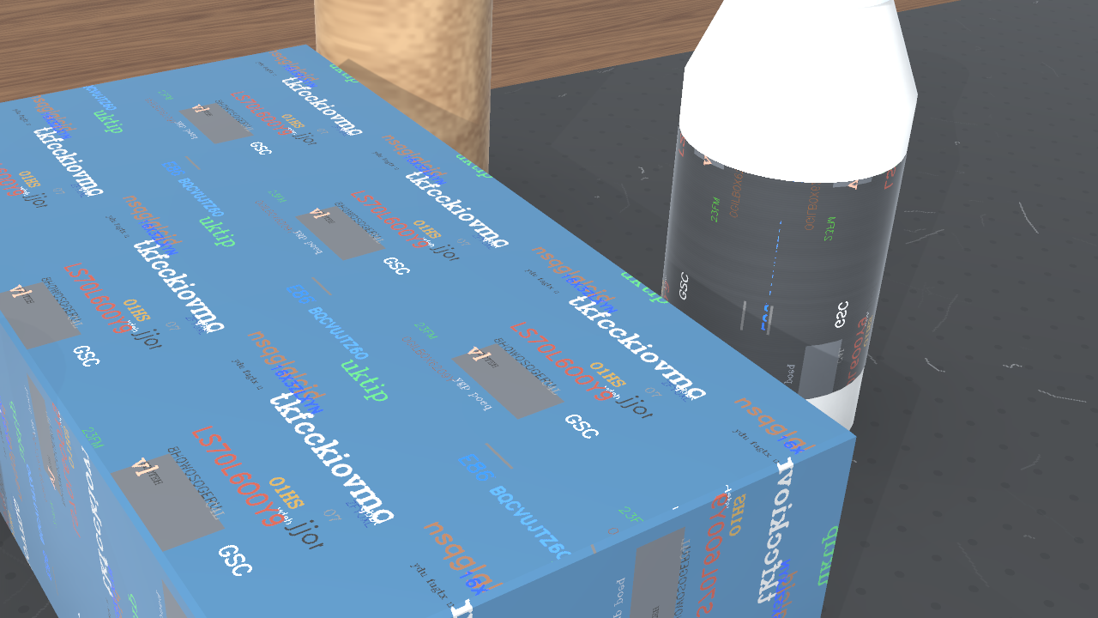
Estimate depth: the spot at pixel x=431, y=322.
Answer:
The spot at pixel x=431, y=322 sits about 21 centimetres away.
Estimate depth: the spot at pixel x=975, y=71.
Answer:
The spot at pixel x=975, y=71 sits about 48 centimetres away.
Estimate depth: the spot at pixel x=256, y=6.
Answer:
The spot at pixel x=256, y=6 sits about 294 centimetres away.
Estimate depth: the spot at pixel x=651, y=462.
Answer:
The spot at pixel x=651, y=462 sits about 19 centimetres away.
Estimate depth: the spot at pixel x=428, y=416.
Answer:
The spot at pixel x=428, y=416 sits about 19 centimetres away.
